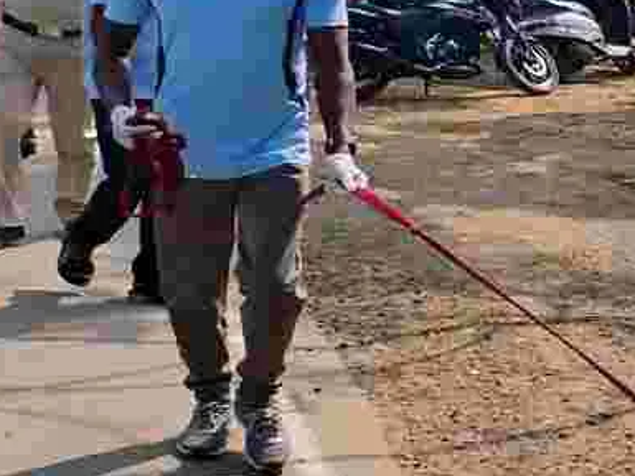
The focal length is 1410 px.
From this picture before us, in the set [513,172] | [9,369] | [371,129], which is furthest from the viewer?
[371,129]

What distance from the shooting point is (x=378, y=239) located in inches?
287

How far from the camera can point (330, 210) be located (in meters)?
8.04

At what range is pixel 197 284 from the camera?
4.21m

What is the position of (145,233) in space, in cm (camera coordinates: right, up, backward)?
(-71, 2, -587)

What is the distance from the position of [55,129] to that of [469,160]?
400cm

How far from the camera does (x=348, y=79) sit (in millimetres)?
4346

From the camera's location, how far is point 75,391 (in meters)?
4.92

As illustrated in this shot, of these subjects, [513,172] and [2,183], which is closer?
[2,183]

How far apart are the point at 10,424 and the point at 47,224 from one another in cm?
281

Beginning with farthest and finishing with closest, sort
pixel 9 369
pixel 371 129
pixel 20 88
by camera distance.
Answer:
pixel 371 129 → pixel 20 88 → pixel 9 369

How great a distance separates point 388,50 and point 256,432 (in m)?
9.00

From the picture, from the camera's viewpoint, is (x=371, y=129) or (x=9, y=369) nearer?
(x=9, y=369)

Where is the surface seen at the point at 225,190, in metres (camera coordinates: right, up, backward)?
(-0.27, 0.14, -4.12)

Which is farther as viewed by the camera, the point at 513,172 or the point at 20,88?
the point at 513,172

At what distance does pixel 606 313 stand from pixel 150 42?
251 centimetres

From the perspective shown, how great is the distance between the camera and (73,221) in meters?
6.12

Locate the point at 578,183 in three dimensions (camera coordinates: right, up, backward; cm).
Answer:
(168, 35, -901)

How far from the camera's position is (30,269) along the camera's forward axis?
6.45 m

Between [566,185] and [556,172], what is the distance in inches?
19.4

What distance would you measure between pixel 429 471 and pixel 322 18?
1430 mm

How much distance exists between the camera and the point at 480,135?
36.2 ft

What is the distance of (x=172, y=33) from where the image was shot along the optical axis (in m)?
4.01
